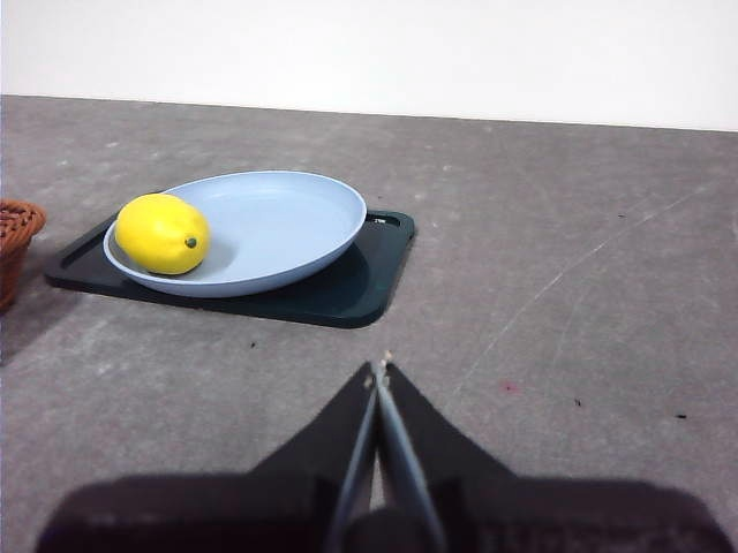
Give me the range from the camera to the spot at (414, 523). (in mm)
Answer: 86 mm
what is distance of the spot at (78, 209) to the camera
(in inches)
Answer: 19.9 in
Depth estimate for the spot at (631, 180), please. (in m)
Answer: 0.547 m
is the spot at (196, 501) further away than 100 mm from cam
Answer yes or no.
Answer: No
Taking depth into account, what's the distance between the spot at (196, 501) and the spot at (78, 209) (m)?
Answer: 0.534 m
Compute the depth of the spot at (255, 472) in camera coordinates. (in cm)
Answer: 7.8 cm
